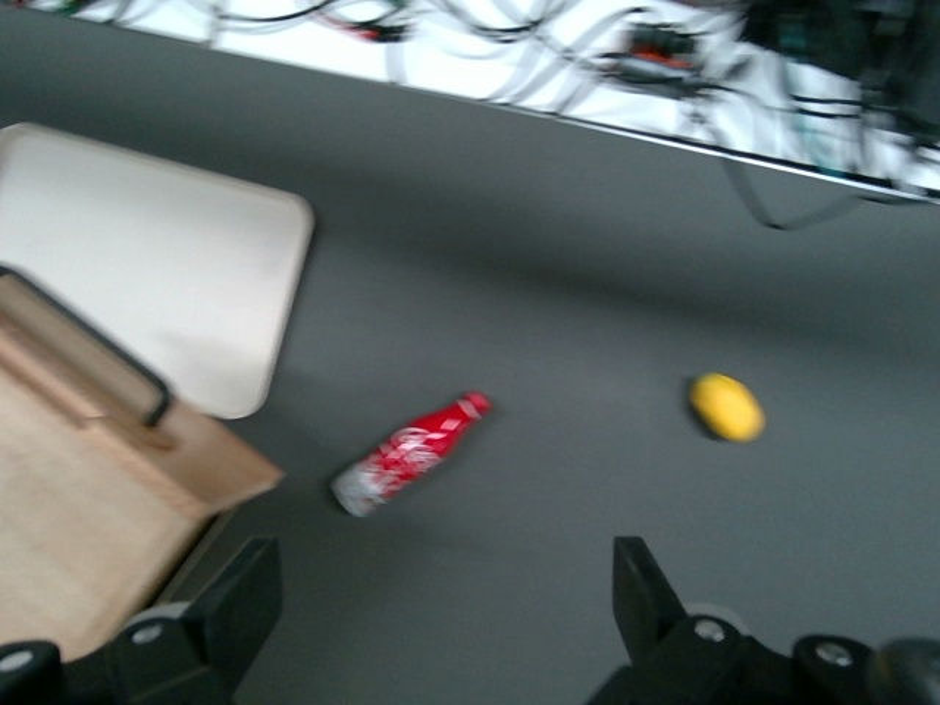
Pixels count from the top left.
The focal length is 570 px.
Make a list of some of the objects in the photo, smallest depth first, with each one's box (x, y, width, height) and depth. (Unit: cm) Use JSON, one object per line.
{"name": "wooden box", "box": [0, 267, 281, 394], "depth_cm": 34.0}
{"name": "red soda bottle", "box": [332, 392, 159, 125], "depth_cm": 61.2}
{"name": "yellow lemon", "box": [689, 373, 76, 69], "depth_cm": 62.9}
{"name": "white tray", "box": [0, 125, 313, 294], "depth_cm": 65.6}

